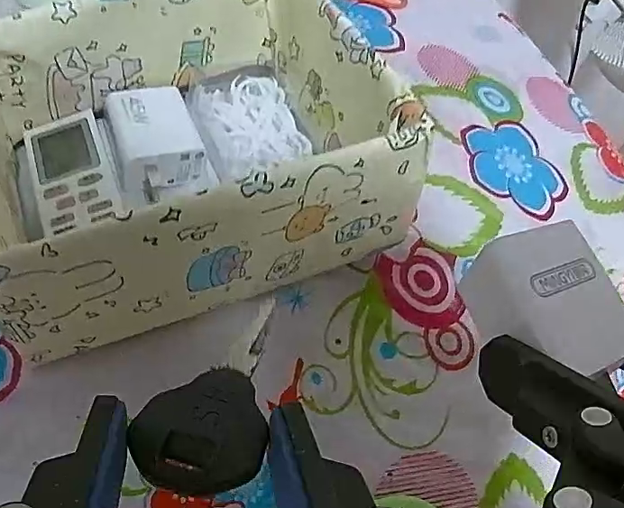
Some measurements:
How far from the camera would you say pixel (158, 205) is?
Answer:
7.4 in
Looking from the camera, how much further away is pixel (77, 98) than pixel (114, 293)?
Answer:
3.0 in
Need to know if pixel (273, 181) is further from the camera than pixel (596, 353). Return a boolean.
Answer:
true
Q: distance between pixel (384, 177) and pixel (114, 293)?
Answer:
4.8 in
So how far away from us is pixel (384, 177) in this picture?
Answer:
9.2 in
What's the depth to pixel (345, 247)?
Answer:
10.8 in
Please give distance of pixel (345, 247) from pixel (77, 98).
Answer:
6.9 in
